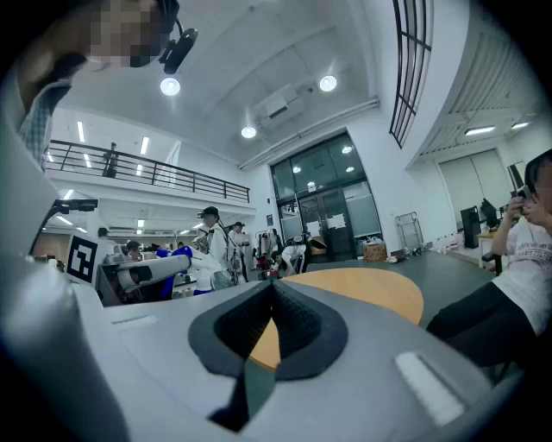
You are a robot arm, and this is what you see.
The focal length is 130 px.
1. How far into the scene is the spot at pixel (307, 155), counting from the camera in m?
3.81m
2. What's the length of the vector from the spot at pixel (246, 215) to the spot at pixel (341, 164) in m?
3.31m
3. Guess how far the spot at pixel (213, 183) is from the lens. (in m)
3.54m
